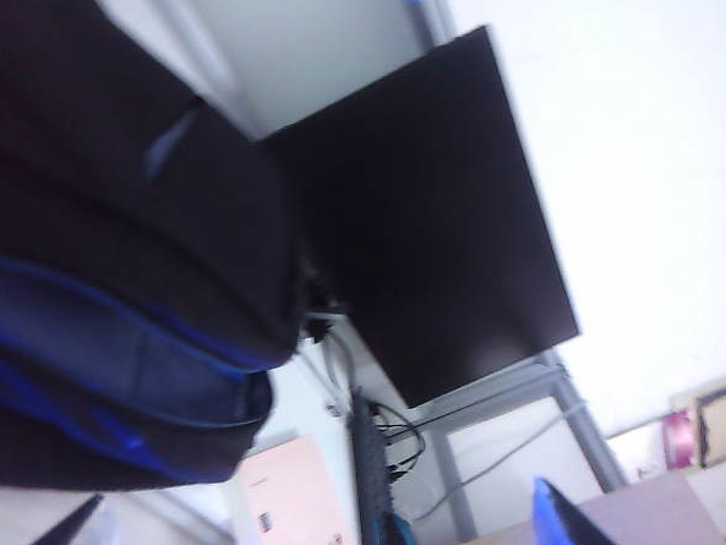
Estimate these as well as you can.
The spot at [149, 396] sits 366 millimeters from the camera.
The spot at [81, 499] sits 404 millimeters from the camera.
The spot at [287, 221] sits 484 millimeters from the camera.
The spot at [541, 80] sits 740 millimeters from the camera.
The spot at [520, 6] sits 682 millimeters from the camera.
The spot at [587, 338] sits 1065 millimeters from the camera.
